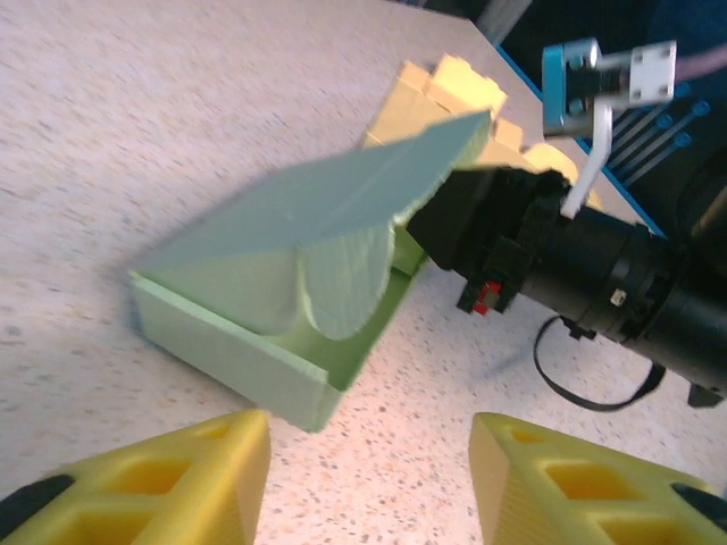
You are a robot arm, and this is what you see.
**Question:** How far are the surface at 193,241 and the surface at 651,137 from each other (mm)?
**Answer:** ~684 millimeters

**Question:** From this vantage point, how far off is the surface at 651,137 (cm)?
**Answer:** ~64.0 centimeters

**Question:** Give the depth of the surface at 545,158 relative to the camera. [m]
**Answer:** ~0.551 meters

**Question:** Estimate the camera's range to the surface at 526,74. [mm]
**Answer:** ~764 millimeters

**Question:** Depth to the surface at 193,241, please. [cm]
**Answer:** ~21.3 centimeters

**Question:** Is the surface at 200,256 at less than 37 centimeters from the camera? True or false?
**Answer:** True

